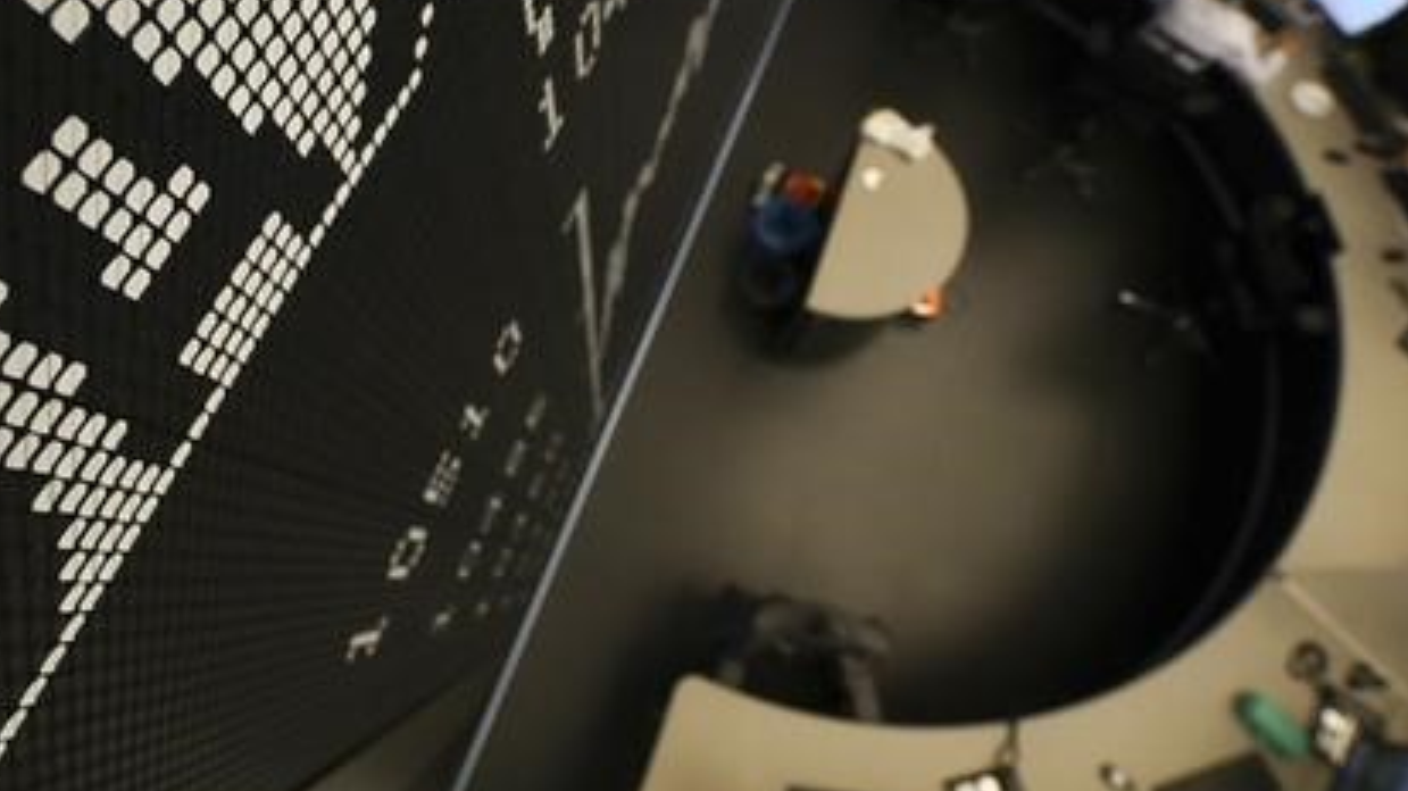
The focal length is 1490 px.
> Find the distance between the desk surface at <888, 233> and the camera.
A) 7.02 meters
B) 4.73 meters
B)
